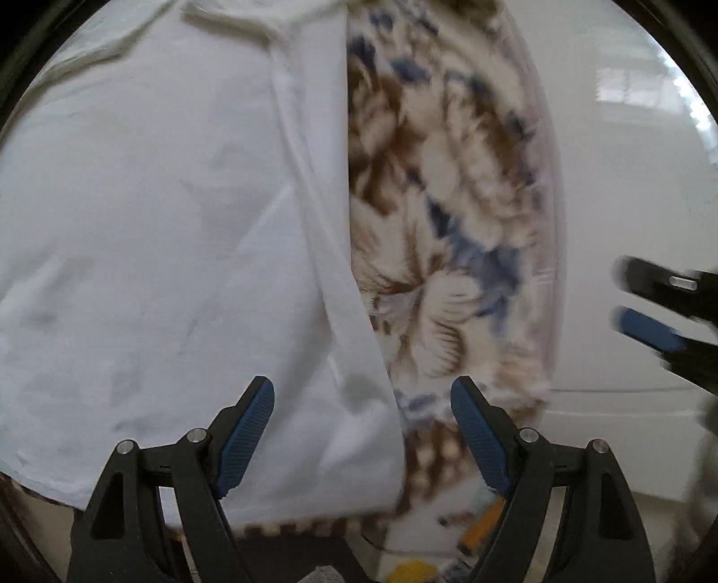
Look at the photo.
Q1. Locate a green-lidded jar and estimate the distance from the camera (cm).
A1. Not visible.

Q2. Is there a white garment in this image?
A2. Yep.

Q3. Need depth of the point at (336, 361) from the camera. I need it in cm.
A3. 32.7

